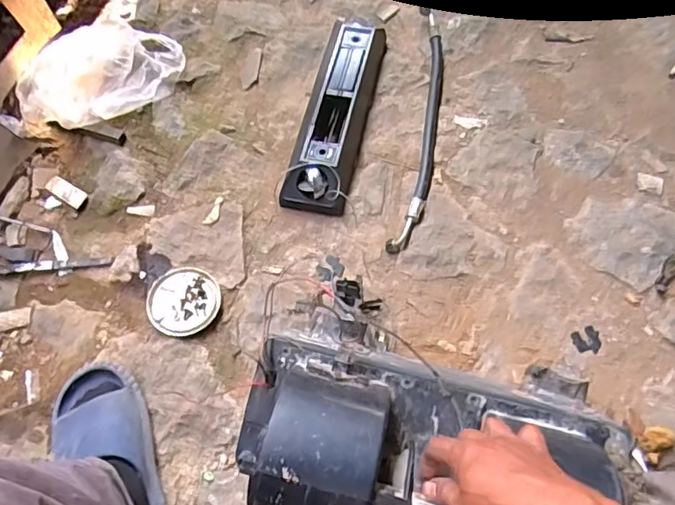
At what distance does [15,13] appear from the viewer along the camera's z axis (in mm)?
921

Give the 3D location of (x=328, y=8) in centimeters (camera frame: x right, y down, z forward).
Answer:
(-1.7, -46.7, 108.0)

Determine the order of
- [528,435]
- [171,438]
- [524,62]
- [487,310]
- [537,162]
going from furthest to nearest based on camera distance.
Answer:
[524,62], [537,162], [487,310], [171,438], [528,435]

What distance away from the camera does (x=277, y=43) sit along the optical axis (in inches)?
40.96

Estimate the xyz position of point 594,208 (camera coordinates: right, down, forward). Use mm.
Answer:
(405, -69, 890)

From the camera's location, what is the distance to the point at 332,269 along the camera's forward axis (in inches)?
33.89

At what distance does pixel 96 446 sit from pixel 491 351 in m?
0.532

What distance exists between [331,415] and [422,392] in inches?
5.32

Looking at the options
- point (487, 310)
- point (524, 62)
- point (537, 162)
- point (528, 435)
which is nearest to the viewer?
point (528, 435)

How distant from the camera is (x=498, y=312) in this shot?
829 mm

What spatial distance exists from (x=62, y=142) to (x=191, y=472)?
2.006 ft

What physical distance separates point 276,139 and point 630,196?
0.582 m

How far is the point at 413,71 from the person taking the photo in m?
1.017

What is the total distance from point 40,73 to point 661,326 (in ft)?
3.372

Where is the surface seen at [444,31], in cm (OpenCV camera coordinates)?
(19.7, -40.8, 104.4)

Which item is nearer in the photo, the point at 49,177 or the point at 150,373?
the point at 150,373

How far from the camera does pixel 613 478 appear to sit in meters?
0.489

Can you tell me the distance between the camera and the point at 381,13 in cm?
108.3

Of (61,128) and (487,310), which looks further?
(61,128)

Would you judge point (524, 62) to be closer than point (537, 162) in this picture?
No

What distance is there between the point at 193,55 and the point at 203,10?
0.117 m

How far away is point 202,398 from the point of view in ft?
2.493

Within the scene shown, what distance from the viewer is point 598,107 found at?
97.7 centimetres
